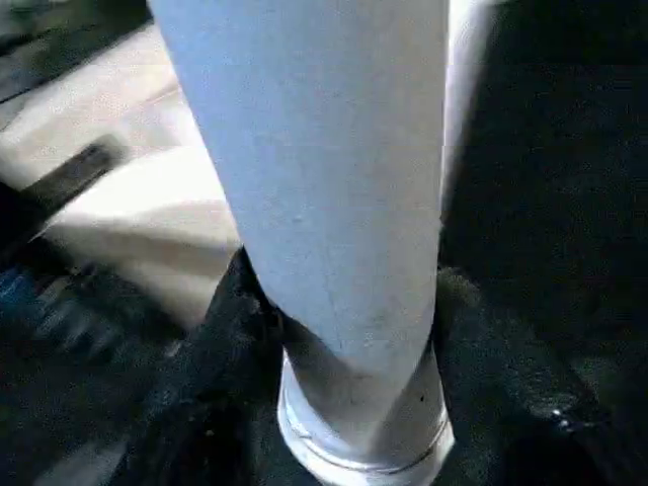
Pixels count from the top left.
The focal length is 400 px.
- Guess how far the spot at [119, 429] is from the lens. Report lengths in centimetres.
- 16.4 cm
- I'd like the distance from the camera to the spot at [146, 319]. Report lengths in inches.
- 8.0 in
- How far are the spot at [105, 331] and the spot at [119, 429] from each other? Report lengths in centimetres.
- 5.7 cm
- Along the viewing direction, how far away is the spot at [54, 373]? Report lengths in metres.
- 0.189 m
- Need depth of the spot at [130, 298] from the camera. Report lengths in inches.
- 8.5 in
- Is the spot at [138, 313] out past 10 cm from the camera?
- Yes
